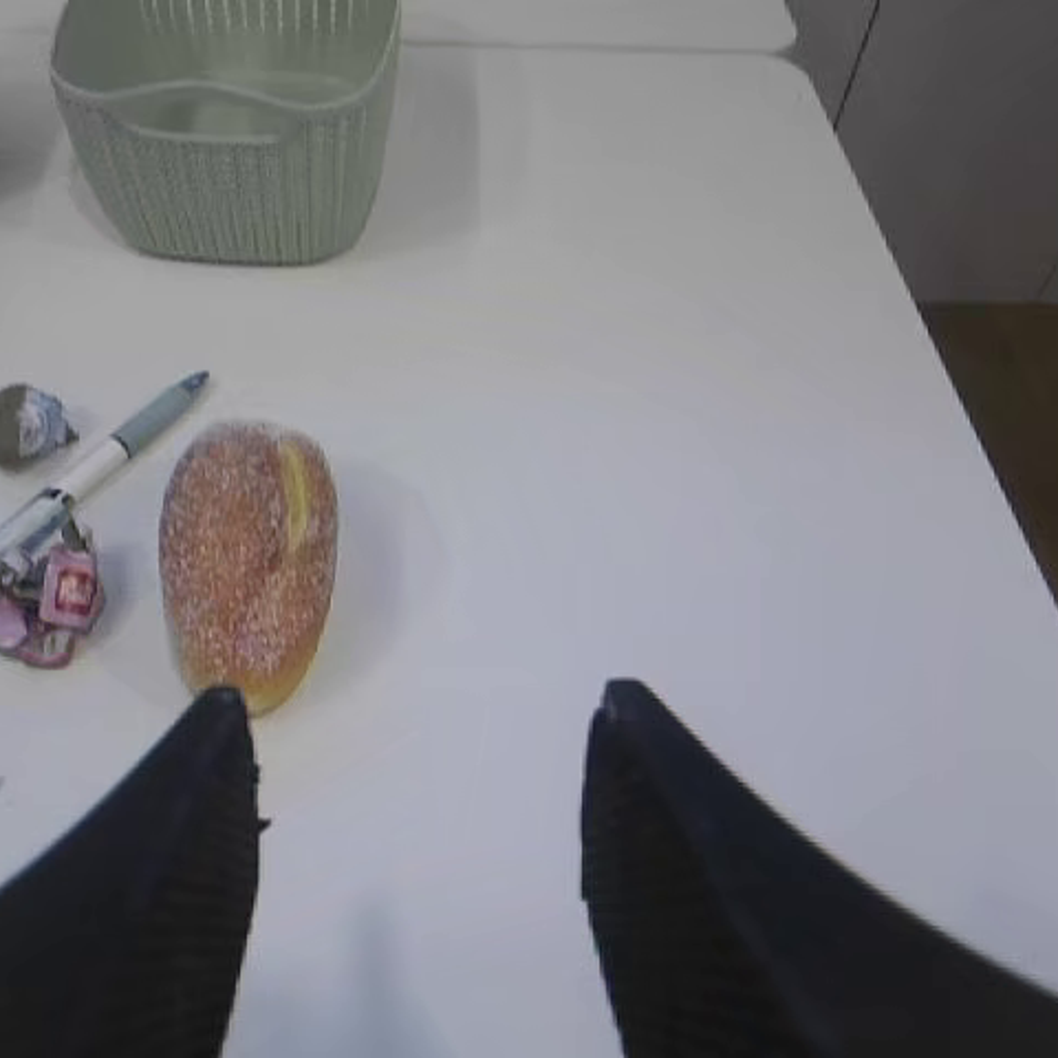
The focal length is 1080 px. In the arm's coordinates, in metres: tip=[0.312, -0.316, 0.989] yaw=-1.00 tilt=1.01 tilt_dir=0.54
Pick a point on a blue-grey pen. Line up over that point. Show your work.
Blue-grey pen: pixel (47, 512)
Going straight down, the gripper lands at: (373, 1022)
Error right in the picture ≈ -0.128 m
Error up in the picture ≈ 0.184 m
Picture right, in the arm's axes = (cos(yaw), sin(yaw)) = (cos(-1.00), sin(-1.00)) = (0.540, -0.841)
Picture up, in the arm's axes = (-sin(yaw), cos(yaw)) = (0.841, 0.540)
Move = error right * picture right + error up * picture up = -0.128 * (0.540, -0.841) + 0.184 * (0.841, 0.540) = (0.086, 0.207) m
New position = tip + move = (0.312, -0.316) + (0.086, 0.207) = (0.398, -0.109) m
Length of the move = sqrt(0.086^2 + 0.207^2) = 0.224 m
Lined up to begin with (within 0.02 m)? 0.224 >= 0.02, so no
